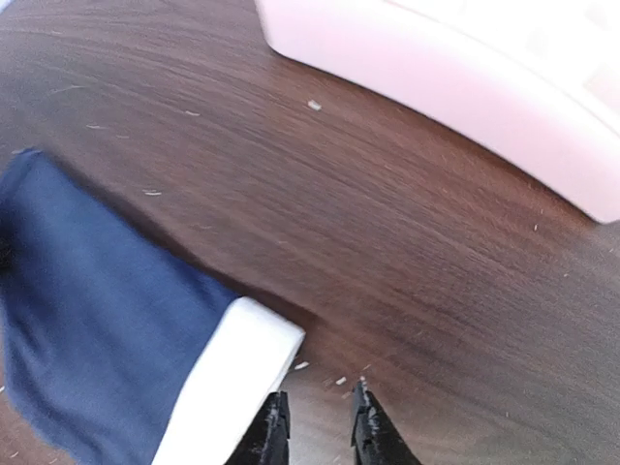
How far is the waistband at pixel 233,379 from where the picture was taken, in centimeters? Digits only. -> 14.0
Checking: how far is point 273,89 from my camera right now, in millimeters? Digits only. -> 199
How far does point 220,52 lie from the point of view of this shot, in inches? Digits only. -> 8.3
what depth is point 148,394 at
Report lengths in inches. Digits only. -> 5.5
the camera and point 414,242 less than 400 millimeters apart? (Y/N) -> Y
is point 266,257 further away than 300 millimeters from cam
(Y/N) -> N
